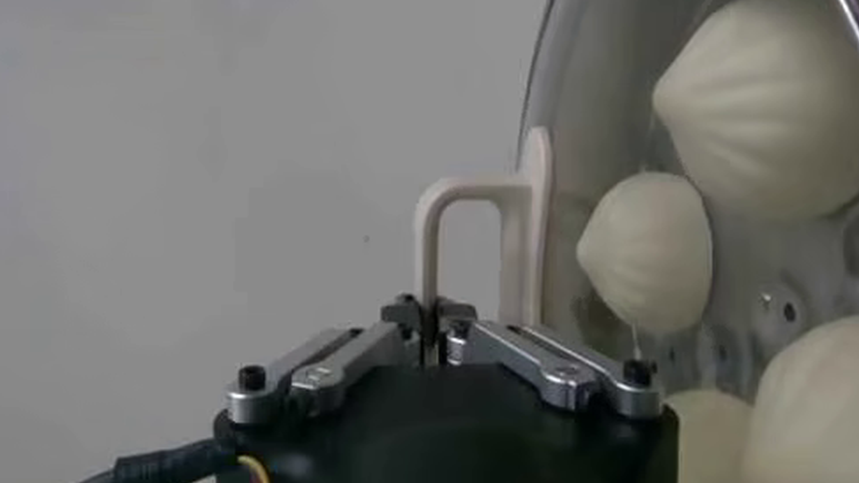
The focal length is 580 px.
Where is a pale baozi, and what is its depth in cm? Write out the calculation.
Position in the image: (644, 252)
Edge pixels: (644, 174), (644, 329)
Apparent size = 329 − 174 = 155 px
True size ≈ 7.4 cm
Distance = focal length × true size ÷ apparent size = 580 × 7.4 ÷ 155 = 27.7 cm
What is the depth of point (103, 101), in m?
0.52
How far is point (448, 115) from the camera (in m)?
0.53
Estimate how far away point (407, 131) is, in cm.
53.4
